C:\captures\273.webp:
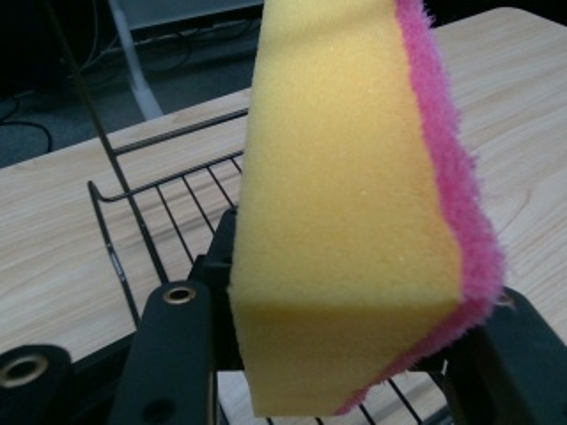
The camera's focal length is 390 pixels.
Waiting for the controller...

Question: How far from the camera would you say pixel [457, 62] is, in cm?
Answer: 41.2 cm

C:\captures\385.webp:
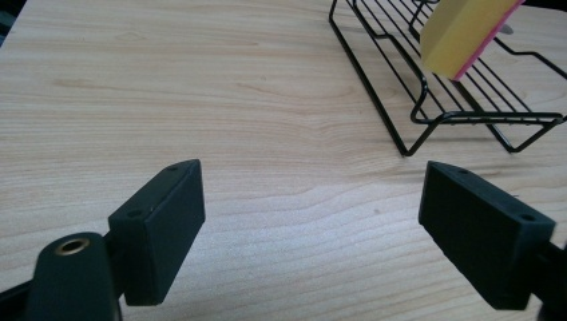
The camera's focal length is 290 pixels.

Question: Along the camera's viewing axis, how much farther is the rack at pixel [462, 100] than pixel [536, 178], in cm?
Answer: 4.7 cm

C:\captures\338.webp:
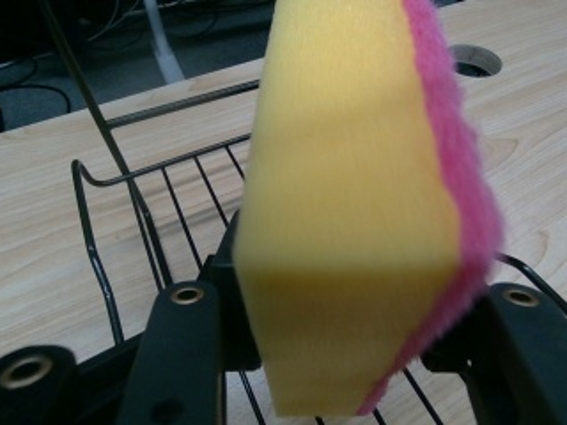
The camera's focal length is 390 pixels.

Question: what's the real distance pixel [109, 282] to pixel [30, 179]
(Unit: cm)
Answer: 9.9 cm

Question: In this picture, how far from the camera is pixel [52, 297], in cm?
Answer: 19.5 cm

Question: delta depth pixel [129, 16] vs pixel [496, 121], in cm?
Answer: 133.3 cm

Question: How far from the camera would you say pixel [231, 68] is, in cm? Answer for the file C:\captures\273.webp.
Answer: 165.7 cm

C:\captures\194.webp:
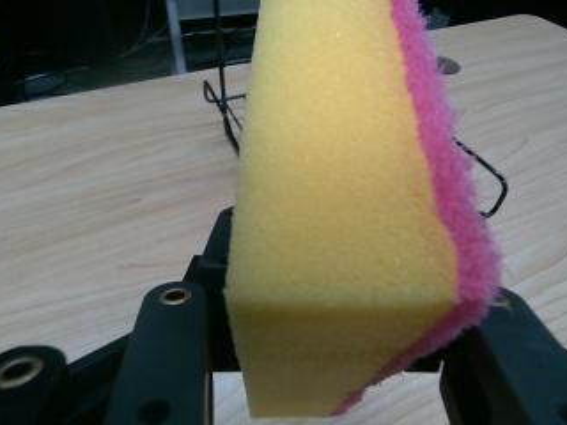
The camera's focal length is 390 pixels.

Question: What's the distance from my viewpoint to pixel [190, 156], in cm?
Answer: 32.7 cm

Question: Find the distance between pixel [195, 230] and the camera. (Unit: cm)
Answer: 27.3 cm

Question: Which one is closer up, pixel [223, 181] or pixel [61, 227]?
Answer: pixel [61, 227]

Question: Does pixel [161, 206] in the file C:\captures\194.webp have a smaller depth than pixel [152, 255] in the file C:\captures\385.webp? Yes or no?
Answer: no

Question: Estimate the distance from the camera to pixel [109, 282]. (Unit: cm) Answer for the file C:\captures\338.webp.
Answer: 19.9 cm

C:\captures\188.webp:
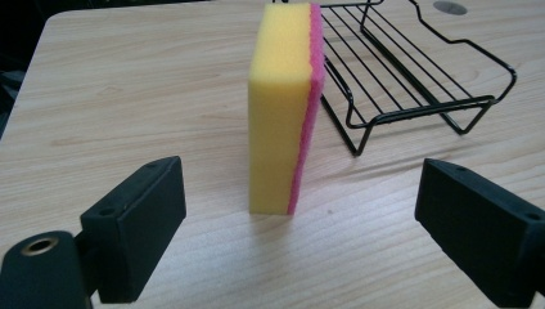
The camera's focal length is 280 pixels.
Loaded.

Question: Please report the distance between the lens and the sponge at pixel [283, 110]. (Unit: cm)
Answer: 11.7 cm

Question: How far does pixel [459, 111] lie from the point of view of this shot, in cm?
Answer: 26.8 cm

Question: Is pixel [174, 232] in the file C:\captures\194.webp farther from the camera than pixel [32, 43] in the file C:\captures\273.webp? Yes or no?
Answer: no

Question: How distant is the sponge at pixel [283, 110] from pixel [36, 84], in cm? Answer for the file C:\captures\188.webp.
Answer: 27.3 cm

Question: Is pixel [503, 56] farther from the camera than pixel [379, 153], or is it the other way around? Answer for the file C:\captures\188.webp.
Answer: pixel [503, 56]

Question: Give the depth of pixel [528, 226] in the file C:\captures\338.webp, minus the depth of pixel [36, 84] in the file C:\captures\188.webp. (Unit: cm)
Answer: -4.7 cm

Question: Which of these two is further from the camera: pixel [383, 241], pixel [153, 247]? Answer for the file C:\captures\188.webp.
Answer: pixel [383, 241]

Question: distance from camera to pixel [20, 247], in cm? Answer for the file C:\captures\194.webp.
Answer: 25.5 cm

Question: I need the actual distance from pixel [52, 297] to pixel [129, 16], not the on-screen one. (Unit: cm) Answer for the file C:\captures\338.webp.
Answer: 172.5 cm

